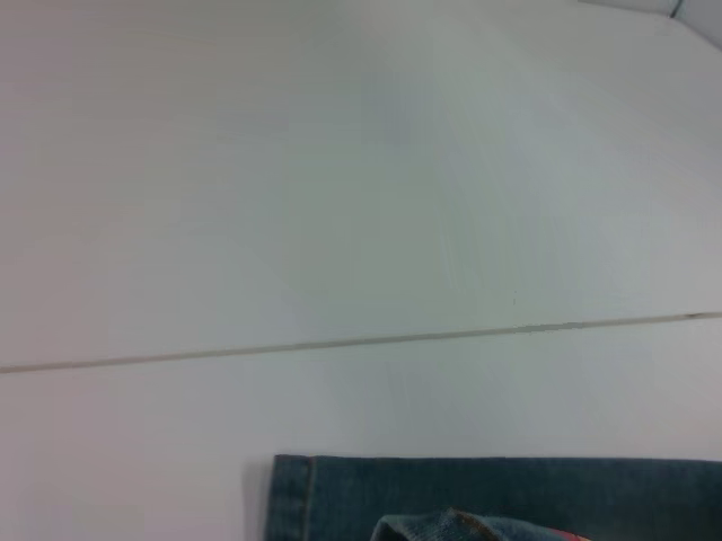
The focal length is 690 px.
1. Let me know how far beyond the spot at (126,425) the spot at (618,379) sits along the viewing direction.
4.1 inches
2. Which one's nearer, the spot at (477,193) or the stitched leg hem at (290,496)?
the stitched leg hem at (290,496)
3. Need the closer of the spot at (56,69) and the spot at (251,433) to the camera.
the spot at (251,433)
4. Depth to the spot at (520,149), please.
23.4 inches
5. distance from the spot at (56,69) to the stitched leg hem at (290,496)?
14.7 inches
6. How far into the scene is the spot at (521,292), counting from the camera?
17.5 inches
